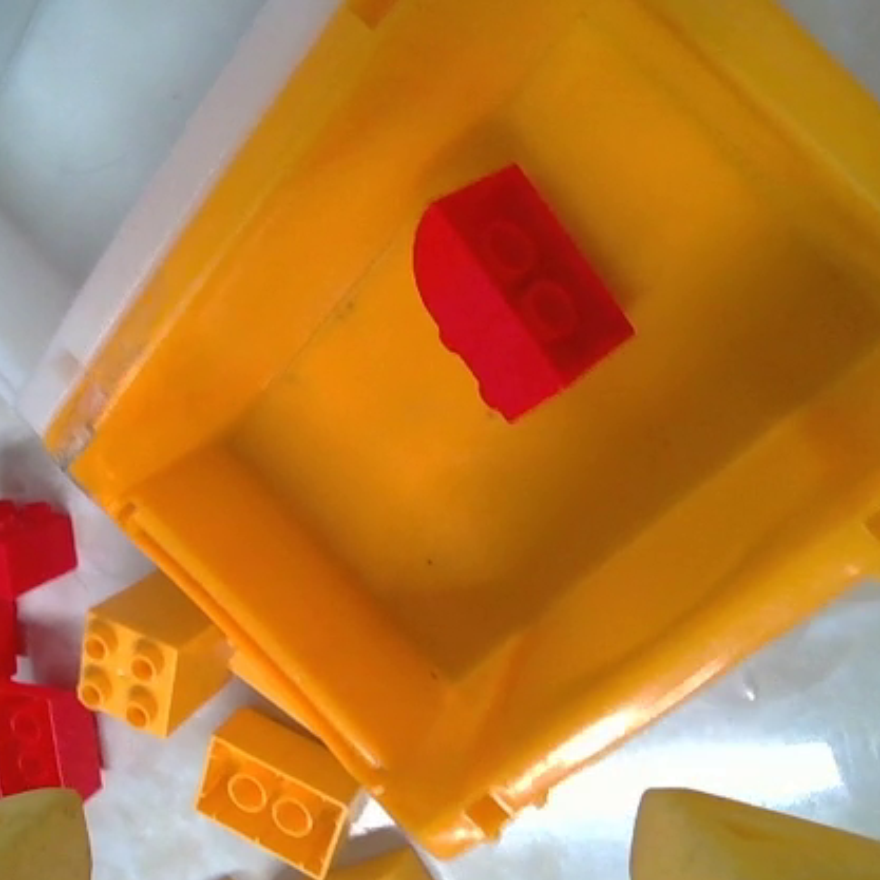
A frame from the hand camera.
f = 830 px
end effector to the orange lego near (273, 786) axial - 5 inches
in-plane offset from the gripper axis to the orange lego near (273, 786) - left 1 inch / down 4 inches
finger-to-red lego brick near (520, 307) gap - 5 inches
